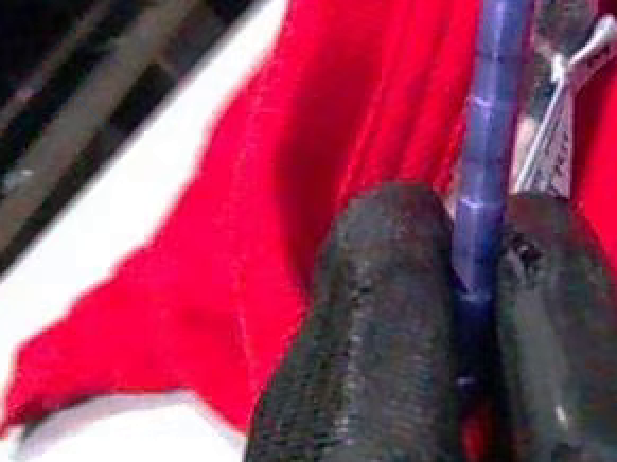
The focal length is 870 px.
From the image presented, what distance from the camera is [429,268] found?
73 millimetres

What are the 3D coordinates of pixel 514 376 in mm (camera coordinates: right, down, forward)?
(16, 11, 66)

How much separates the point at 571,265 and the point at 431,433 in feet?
0.068

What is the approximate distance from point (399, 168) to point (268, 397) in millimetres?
56

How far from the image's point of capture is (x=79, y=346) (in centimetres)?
41.7

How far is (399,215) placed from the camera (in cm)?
7.8

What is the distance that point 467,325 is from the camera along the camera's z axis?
0.076 meters

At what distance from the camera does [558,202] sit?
0.259 feet

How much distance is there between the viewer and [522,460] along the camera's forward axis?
0.062 metres

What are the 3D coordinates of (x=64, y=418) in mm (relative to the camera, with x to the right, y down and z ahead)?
(-119, 92, 443)

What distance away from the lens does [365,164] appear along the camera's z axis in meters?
0.118

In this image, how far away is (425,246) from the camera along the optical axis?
0.075 m

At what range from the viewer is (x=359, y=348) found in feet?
0.213

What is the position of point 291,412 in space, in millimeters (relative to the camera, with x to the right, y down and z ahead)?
(-1, 13, 64)
